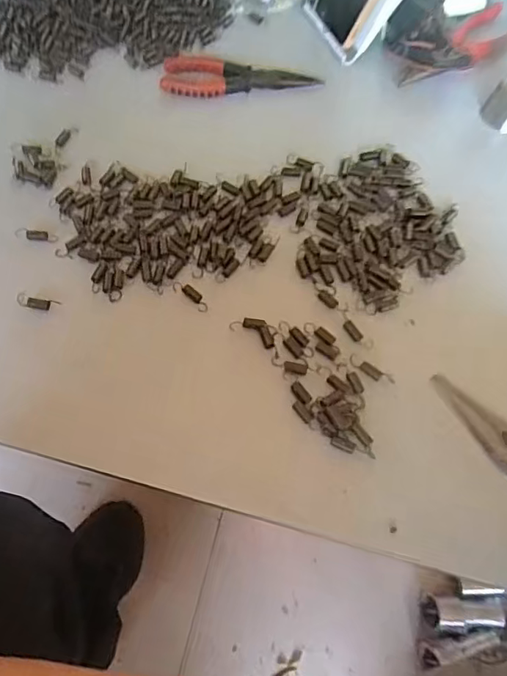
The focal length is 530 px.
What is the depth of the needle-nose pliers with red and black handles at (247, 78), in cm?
54.0
